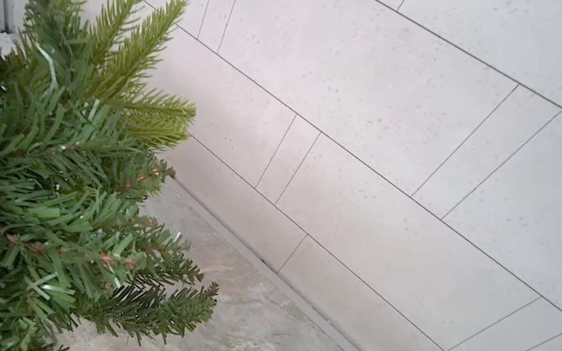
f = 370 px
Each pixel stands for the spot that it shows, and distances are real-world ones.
Measured point to point, the point at (545,78) and the point at (230,68) are 314 millimeters apart.
Seen from the camera, the point at (230,68) lies at a depth of 518 millimeters.
In camera coordinates, the point at (502,144) has a depth of 418 millimeters.
The point at (407,77) and the point at (535,297) are 244 millimeters apart.
Measured from the camera, the point at (441,277) is 482 millimeters away.
The distance of the point at (502,144) from the point at (441,277) is about 151 millimeters.
